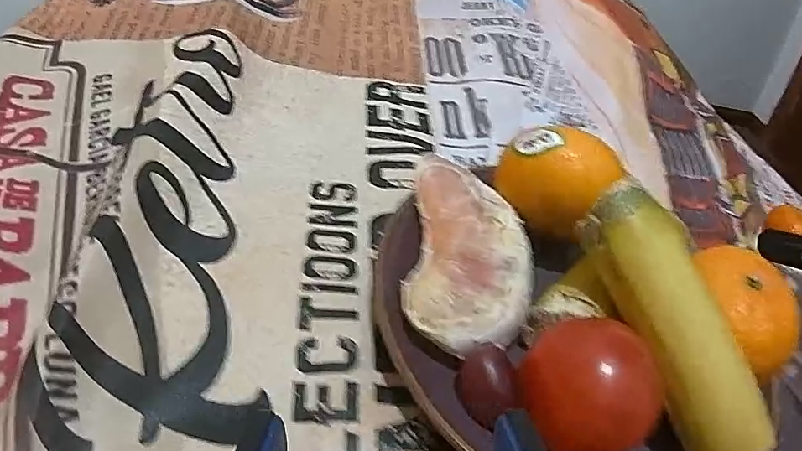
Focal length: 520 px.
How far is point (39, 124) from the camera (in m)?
0.238
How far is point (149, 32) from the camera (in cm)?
29.9
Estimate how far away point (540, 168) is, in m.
0.206
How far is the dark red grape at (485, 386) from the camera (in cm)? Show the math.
True span ≈ 2.0 cm
Edge pixels: (461, 400), (514, 371)
Apparent span = sqrt((514 - 461)^2 + (400 - 371)^2) = 60 px
Depth = focal length * true span / apparent span = 520 * 2.0 / 60 = 17.3 cm
